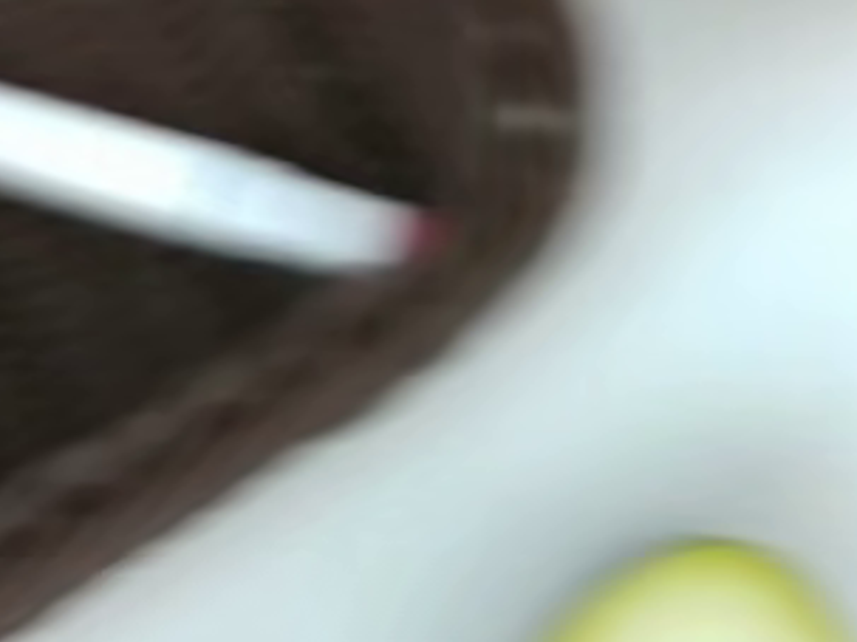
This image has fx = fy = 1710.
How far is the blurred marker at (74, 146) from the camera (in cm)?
29.3
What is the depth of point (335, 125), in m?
0.306
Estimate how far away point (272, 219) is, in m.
0.289
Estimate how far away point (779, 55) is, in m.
0.315
